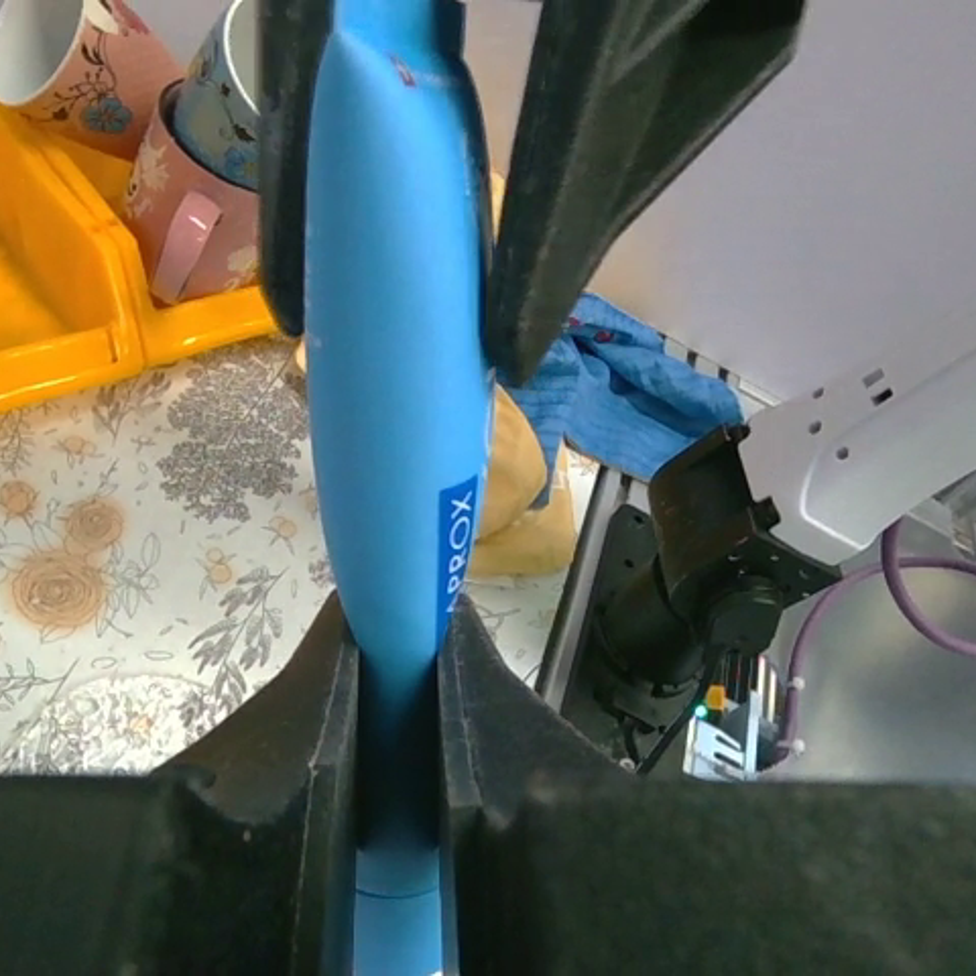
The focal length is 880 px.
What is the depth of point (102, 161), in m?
0.489
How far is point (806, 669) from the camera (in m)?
0.547
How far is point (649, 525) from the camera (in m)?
0.563
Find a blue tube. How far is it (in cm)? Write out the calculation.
Pixel: (399, 381)
Edge pixels: (319, 489), (482, 485)
Apparent size = √((482 − 319)² + (489 − 485)²) = 163 px
Actual size ≈ 2.0 cm
Depth = focal length × actual size / apparent size = 880 × 2.0 / 163 = 10.8 cm
